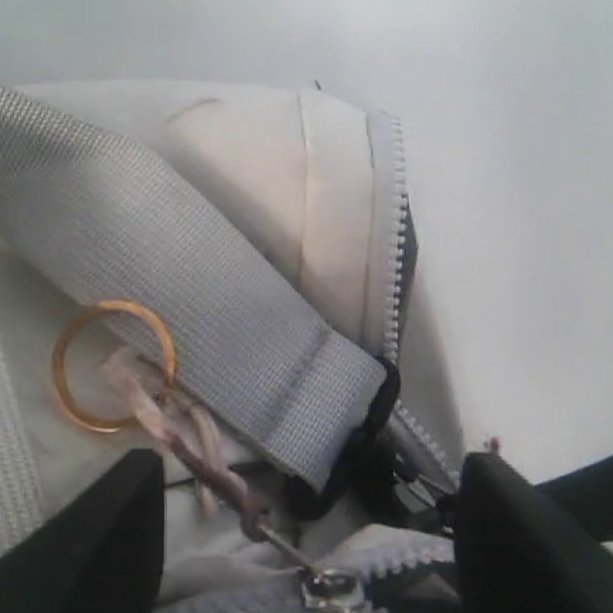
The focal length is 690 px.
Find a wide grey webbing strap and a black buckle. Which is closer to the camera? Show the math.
Wide grey webbing strap: pixel (91, 205), depth ≈ 16.8 cm
Black buckle: pixel (358, 459), depth ≈ 21.5 cm
Depths: 16.8 < 21.5
Closer: wide grey webbing strap
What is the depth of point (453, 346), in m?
0.305
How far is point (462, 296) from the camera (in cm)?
30.4
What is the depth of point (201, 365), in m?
0.187
